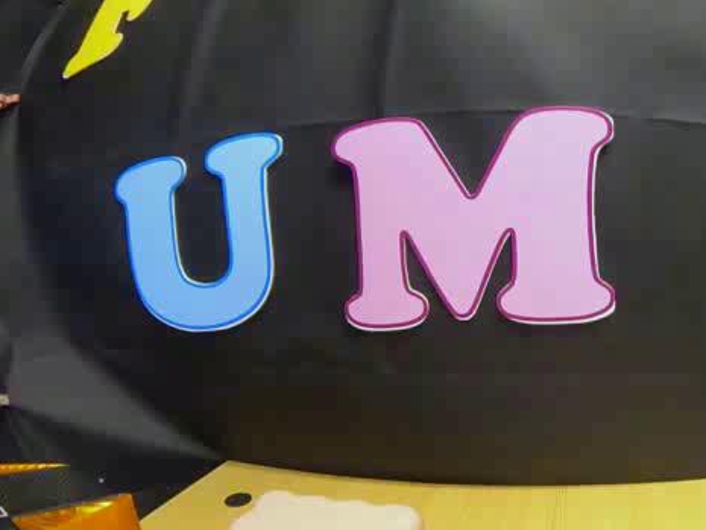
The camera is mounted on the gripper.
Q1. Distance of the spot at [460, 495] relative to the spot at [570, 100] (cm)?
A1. Around 66.4 centimetres.

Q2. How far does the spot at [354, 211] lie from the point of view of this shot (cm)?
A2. The spot at [354, 211] sits about 64.7 centimetres away.

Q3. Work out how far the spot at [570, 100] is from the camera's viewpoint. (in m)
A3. Roughly 0.538 metres from the viewpoint.

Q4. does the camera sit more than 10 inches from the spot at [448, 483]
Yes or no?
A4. yes

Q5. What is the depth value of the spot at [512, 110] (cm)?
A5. Approximately 56.3 centimetres.

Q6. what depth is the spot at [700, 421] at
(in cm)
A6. Depth: 51.3 centimetres.

